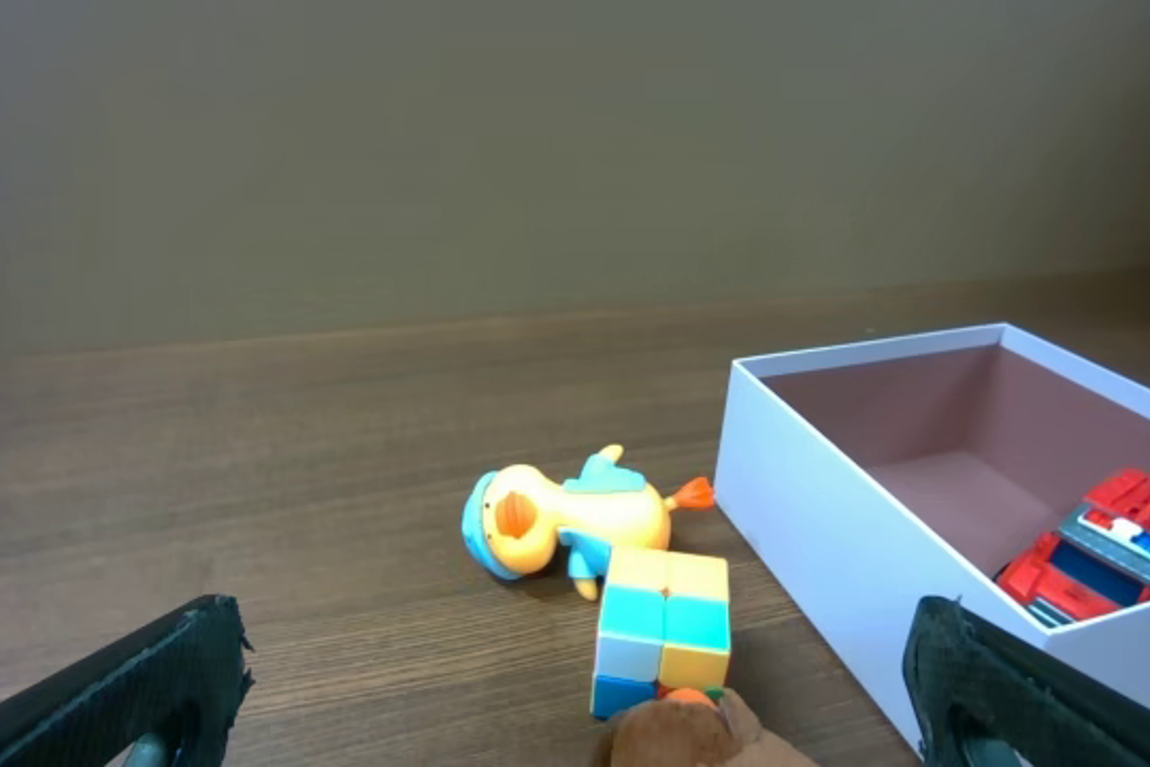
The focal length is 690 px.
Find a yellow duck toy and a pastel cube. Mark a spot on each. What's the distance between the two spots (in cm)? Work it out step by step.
Yellow duck toy: pixel (599, 512), depth ≈ 32.6 cm
Pastel cube: pixel (697, 574), depth ≈ 28.4 cm
Difference in the image plane ≈ 4.3 cm
Depth difference = 32.6 - 28.4 = 4.2 cm
Distance = √(difference in the image plane² + depth difference²) = √(4.3² + 4.2²) = 6.0 cm
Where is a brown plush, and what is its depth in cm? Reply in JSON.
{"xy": [669, 733], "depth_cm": 20.7}
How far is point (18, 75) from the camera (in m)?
0.465
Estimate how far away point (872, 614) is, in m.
0.279
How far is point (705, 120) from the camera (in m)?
0.598
